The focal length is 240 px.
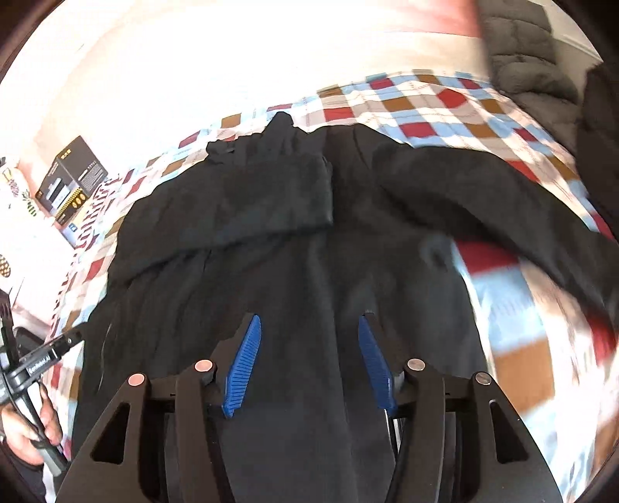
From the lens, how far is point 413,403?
57mm

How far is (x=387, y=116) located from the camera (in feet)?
1.446

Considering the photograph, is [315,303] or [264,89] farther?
[264,89]

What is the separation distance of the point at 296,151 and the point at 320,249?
207mm

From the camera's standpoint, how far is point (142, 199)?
391mm

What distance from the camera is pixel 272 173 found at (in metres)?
0.285

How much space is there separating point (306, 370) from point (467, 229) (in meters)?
0.197

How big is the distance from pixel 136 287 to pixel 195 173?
247 mm

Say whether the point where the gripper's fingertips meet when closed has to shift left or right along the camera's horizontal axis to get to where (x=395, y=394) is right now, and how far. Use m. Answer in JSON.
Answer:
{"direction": "right", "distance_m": 0.027}

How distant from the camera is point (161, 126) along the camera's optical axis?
62.4 centimetres

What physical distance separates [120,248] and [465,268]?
1.683 ft

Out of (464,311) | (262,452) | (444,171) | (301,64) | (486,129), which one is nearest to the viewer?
(262,452)

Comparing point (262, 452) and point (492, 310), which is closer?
point (262, 452)

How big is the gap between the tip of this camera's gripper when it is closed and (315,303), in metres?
0.062

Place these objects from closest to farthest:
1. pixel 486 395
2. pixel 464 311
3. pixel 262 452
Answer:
pixel 486 395 → pixel 262 452 → pixel 464 311

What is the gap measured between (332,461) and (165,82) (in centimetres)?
93.5

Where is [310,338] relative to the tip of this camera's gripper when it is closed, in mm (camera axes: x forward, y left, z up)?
(42, -1, -21)

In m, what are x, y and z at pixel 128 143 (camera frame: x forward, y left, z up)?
(0.646, 0.696, 0.453)

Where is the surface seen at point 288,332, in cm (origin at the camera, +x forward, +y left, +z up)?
(17.7, 1.5, -5.5)

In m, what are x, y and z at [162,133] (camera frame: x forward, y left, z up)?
(0.645, 0.517, 0.453)

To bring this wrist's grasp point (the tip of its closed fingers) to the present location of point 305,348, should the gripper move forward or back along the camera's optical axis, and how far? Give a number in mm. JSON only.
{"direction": "forward", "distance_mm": 37}

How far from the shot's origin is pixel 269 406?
140 millimetres

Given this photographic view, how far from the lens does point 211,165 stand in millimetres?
399

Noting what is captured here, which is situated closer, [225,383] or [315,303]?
[225,383]

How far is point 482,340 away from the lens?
0.537 feet

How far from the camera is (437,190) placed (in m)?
0.207

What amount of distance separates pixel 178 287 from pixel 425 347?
10.23 inches
